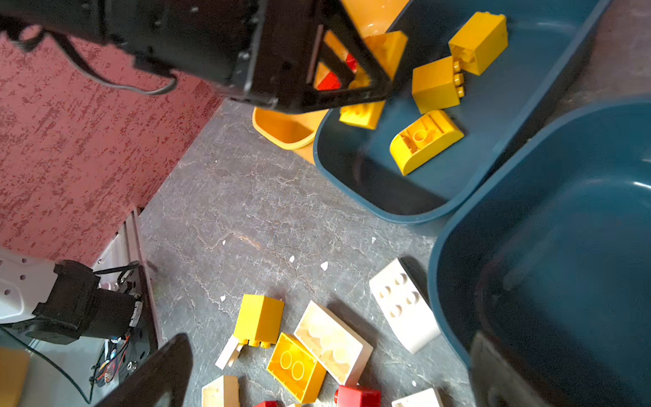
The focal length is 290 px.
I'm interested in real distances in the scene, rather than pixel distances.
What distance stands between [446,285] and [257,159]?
0.362m

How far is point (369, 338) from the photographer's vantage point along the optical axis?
247 millimetres

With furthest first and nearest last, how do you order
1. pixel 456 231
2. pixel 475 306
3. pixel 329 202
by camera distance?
1. pixel 329 202
2. pixel 475 306
3. pixel 456 231

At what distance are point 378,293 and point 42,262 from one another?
399 mm

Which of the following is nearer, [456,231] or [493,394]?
[493,394]

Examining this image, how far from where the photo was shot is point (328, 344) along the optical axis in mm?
243

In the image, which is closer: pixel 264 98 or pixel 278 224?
pixel 264 98

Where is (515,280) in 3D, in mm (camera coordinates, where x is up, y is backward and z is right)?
(-49, -199, 131)

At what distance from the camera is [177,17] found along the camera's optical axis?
0.404ft

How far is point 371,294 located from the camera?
0.857ft

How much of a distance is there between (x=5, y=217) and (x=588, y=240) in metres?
0.897

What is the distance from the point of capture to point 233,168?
0.500 m

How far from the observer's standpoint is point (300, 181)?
381 mm

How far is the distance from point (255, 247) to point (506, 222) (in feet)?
0.939

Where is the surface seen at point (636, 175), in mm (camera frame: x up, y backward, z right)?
(16, -177, 194)

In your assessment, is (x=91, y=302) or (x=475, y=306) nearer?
(x=475, y=306)

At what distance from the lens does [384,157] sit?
12.12 inches

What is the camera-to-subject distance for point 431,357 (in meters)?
0.215

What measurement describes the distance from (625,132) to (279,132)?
1.144 ft

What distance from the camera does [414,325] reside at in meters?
0.214

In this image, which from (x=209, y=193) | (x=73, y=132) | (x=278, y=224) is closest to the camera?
(x=278, y=224)

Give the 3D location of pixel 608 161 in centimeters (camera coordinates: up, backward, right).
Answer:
(2.5, -17.9, 17.9)

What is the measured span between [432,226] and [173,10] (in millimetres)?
183
